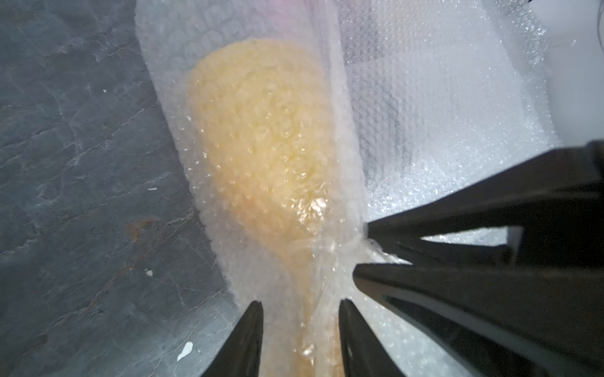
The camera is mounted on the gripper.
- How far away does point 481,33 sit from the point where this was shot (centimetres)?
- approximately 34.4 centimetres
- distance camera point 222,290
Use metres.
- approximately 0.150 metres
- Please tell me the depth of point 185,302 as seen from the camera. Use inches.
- approximately 5.5 inches
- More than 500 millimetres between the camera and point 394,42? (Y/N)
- N
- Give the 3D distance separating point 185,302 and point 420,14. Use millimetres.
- approximately 404 millimetres
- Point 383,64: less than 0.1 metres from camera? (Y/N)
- N
